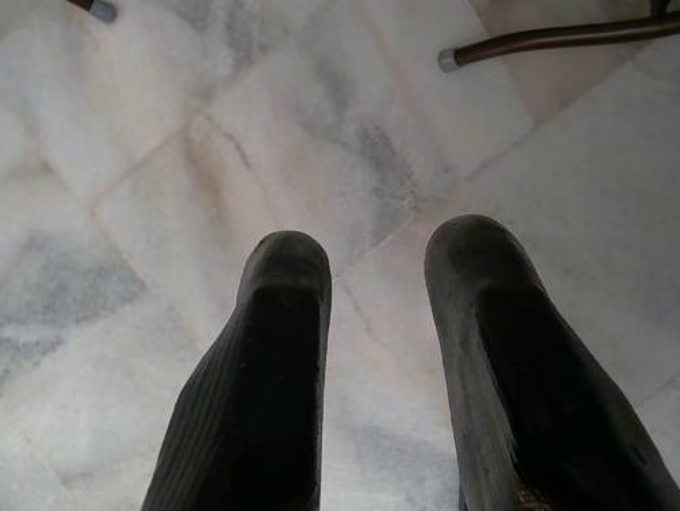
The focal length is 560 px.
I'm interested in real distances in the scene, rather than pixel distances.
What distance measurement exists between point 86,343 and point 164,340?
0.331 ft

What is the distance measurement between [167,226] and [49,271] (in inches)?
6.41

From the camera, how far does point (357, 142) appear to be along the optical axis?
2.115 ft

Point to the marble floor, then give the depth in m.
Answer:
[243,107], 0.664 m

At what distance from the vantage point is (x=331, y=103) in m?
0.650

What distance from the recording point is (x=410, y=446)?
61.6cm

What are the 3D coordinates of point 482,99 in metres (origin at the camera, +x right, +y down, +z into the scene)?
(0.162, -0.179, 0.623)

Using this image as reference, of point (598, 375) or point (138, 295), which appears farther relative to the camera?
point (138, 295)

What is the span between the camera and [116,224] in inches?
26.84

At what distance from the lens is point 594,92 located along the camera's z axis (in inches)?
23.55

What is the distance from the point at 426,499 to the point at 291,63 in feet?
1.702

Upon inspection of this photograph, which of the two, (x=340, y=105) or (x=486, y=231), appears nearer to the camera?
(x=486, y=231)

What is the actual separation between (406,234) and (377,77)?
188 millimetres

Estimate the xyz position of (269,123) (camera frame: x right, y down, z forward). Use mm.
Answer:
(-84, -158, 659)

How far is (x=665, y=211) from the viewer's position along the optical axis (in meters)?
0.584

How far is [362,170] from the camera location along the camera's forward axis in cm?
64.3

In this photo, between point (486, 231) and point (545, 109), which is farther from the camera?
point (545, 109)

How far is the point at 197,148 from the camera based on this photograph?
0.670 metres
